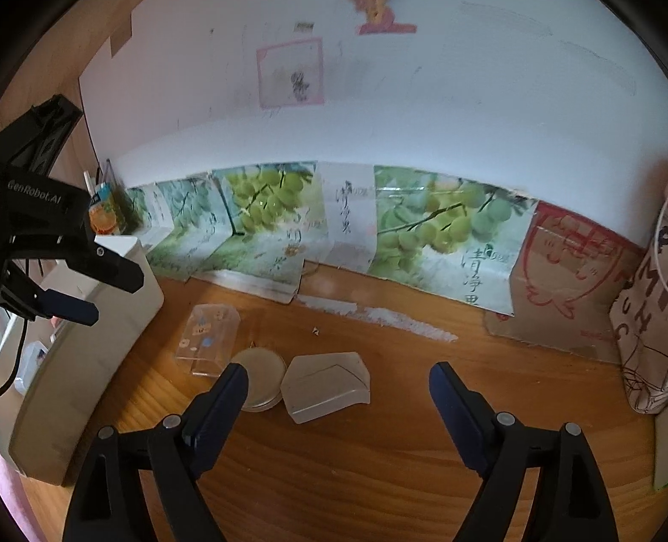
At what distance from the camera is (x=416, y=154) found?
0.211 m

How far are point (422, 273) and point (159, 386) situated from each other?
0.285 metres

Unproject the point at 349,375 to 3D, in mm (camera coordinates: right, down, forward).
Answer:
(10, 68, 163)

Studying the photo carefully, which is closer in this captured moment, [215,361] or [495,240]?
[215,361]

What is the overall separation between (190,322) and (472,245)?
283 millimetres

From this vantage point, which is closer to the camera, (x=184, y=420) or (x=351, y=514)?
(x=184, y=420)

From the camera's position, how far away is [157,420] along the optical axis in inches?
6.33

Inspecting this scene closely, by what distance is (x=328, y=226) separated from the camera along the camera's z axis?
303 millimetres

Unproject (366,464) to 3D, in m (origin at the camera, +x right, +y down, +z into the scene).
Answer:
(0.021, 0.125, 0.136)

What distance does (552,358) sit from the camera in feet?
0.550

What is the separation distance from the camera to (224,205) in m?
0.339

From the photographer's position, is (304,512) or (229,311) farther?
(229,311)

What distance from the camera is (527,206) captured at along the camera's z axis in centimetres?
18.8

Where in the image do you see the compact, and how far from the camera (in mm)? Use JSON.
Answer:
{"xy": [259, 373], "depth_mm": 181}

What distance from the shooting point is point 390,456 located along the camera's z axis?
5.44 inches

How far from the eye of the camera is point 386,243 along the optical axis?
0.287 meters

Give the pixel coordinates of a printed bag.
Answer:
(646, 316)

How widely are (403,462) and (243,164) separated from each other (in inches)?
13.11

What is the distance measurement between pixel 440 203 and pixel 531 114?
126mm

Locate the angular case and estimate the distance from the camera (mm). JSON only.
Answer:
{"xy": [326, 386], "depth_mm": 159}
